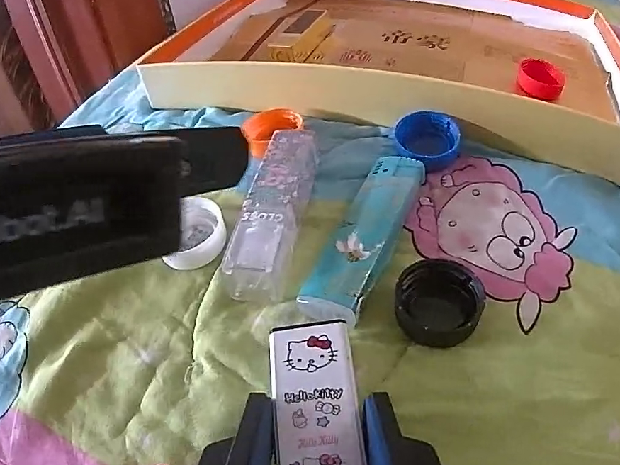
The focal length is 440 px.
1. To slide the black cap seen at <441, 298> to the horizontal centre of the photo, which way should it move, left or right?
left
2. To centre the black cap seen at <441, 298> by extending the frame, which side should I extend, left or right?
right
